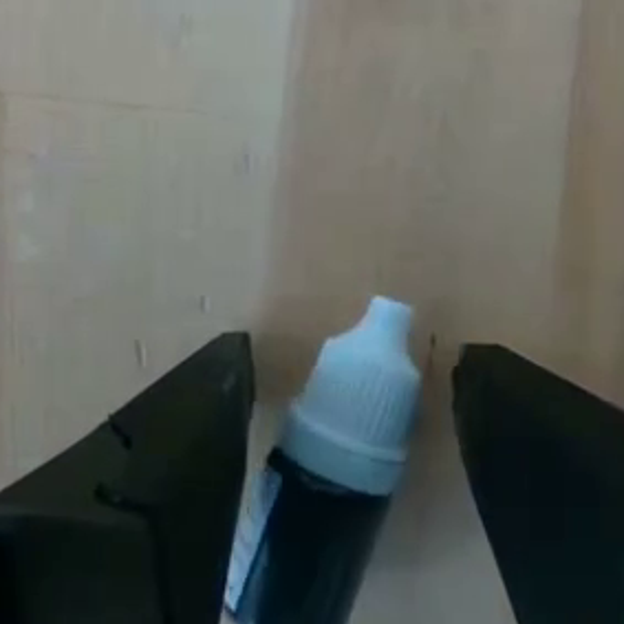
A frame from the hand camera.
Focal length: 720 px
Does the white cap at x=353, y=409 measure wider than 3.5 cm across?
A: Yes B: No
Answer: B
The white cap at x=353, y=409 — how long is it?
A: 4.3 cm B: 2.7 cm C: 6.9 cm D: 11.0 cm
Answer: B
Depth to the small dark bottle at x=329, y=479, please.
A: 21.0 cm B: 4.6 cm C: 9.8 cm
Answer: C
